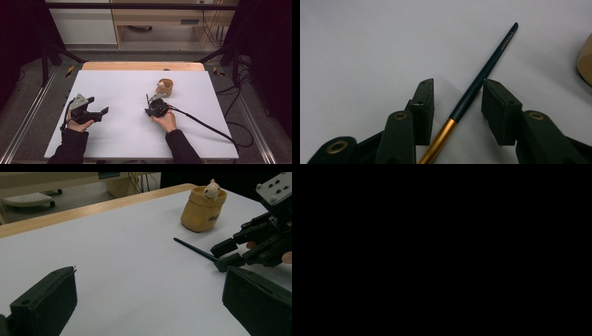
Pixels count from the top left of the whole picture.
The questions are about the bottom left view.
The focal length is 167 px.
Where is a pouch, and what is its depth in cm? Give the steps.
Location: (203, 209)
Opposite edges: (188, 199), (219, 212)
Size in pixels = sqrt((219 - 188)^2 + (212 - 199)^2) = 34 px
Real size ≈ 7.1 cm
Depth = focal length * real size / size in pixels = 167 * 7.1 / 34 = 34.9 cm
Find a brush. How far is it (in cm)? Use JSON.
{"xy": [196, 249], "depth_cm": 31.7}
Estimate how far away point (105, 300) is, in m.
0.231
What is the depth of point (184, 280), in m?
0.265
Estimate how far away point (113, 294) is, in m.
0.240
